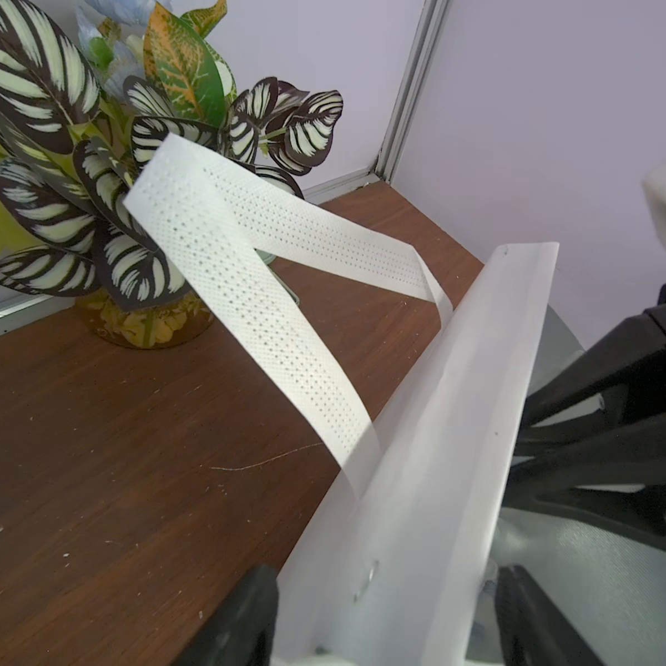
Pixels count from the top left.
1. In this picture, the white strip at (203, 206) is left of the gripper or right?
left
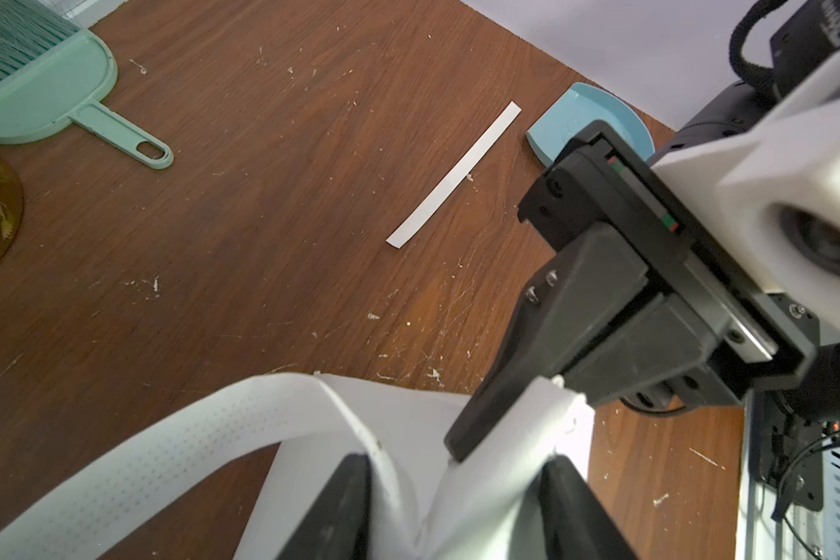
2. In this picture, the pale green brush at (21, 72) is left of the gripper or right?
left
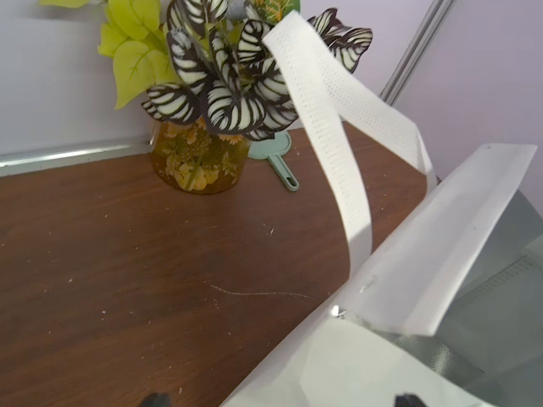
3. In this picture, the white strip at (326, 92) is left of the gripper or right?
right
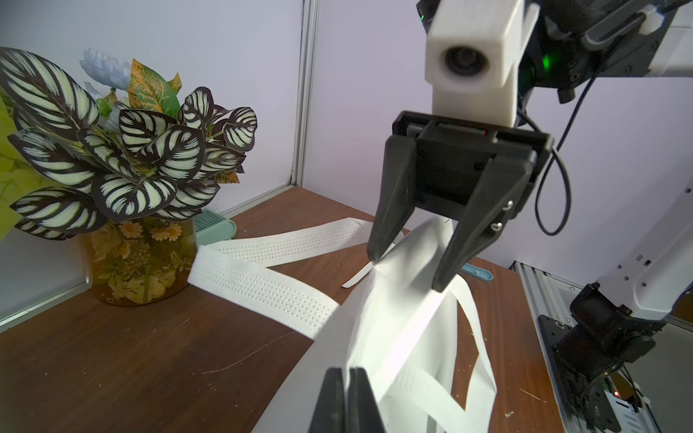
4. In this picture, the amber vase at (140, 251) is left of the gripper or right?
left
